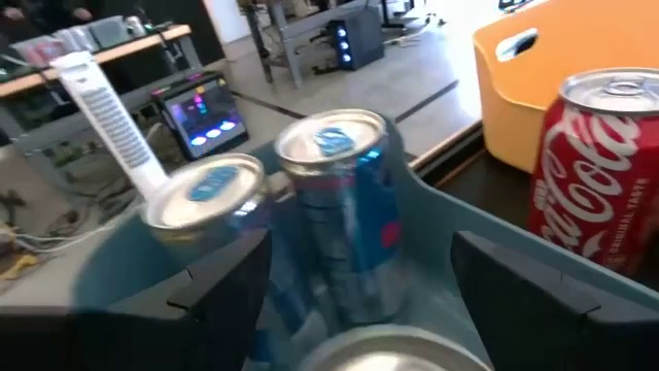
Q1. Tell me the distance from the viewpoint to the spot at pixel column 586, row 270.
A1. The distance from the camera to the spot at pixel column 586, row 270 is 5.7 in.

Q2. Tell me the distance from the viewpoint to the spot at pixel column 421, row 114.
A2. The distance from the camera to the spot at pixel column 421, row 114 is 93.3 in.

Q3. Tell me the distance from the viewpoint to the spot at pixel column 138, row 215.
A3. The distance from the camera to the spot at pixel column 138, row 215 is 6.5 in.

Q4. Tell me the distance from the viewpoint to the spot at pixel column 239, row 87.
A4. The distance from the camera to the spot at pixel column 239, row 87 is 151.5 in.

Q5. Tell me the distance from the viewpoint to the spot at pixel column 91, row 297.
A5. The distance from the camera to the spot at pixel column 91, row 297 is 5.3 in.

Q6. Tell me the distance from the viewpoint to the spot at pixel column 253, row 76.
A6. The distance from the camera to the spot at pixel column 253, row 76 is 158.9 in.

